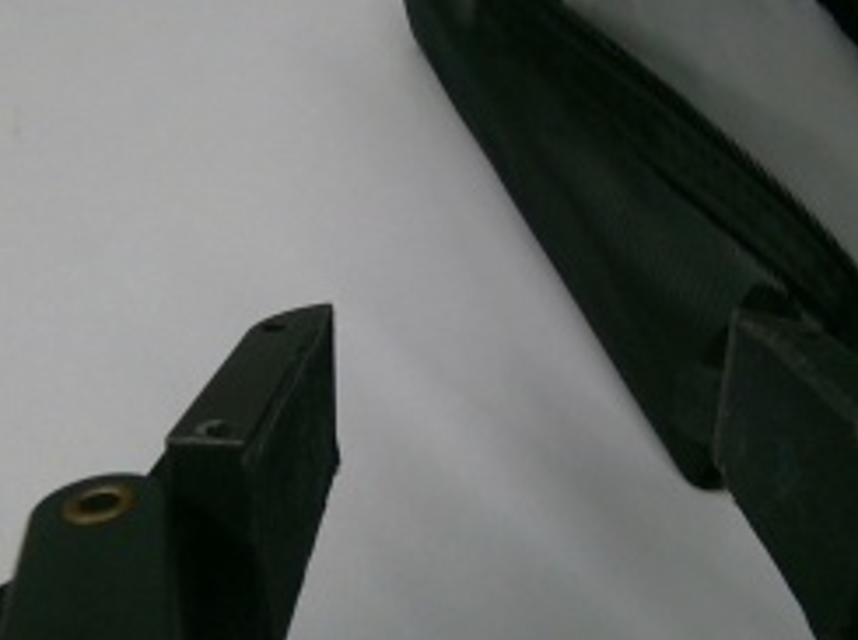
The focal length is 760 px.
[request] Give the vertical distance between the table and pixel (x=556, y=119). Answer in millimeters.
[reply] ~45 millimetres.
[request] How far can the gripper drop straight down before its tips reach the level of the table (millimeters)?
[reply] ~76 millimetres.
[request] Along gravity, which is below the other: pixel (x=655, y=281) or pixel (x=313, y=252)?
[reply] Pixel (x=313, y=252).
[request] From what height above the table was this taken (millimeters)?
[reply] ~169 millimetres.
